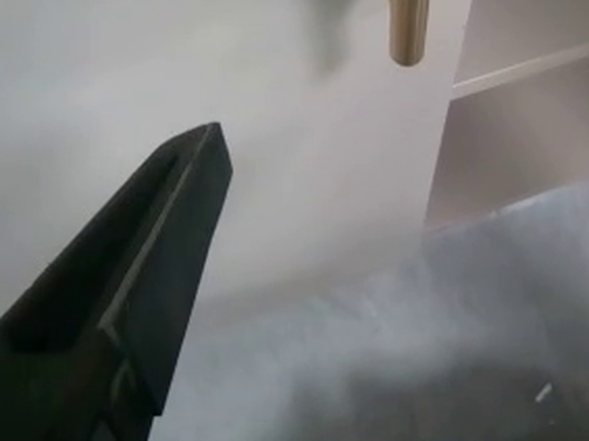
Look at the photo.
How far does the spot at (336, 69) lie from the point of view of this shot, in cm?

roughly 27.3 cm

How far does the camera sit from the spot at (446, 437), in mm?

roughly 691 mm

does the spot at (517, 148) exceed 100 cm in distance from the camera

no

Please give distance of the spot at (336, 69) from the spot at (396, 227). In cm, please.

roughly 28.0 cm

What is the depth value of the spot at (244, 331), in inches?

roughly 29.0 in

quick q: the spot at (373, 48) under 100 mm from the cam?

no

